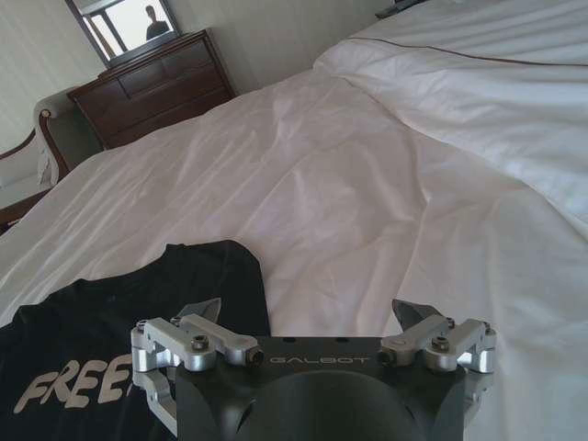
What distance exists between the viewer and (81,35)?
9.476 feet

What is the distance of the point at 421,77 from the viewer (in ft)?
2.23

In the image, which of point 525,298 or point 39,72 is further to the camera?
point 39,72

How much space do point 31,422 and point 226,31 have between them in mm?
3213

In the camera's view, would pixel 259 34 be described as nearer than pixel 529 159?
No

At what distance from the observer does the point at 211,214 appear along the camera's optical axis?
25.32 inches

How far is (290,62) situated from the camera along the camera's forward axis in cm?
319.1

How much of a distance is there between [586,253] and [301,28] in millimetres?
3238

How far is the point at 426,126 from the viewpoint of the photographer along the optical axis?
2.019ft

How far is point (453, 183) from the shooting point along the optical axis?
465mm

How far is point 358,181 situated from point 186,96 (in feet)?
8.45

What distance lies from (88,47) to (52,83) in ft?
1.49

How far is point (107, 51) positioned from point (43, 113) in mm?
828

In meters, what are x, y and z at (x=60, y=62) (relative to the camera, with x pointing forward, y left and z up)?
(2.965, 1.904, 1.349)

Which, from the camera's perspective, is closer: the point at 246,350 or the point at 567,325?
the point at 246,350

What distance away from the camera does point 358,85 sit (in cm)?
94.0

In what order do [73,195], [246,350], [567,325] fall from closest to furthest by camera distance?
[246,350], [567,325], [73,195]

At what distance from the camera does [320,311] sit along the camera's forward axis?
381 millimetres

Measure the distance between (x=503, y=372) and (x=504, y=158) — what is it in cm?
28.4

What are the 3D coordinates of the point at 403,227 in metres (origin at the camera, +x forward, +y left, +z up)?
(0.433, -0.138, -0.004)

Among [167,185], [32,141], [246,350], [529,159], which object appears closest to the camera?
[246,350]

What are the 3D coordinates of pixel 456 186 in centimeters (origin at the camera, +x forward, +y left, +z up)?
(45.9, -21.4, 4.9)

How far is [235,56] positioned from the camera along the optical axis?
311.7 cm
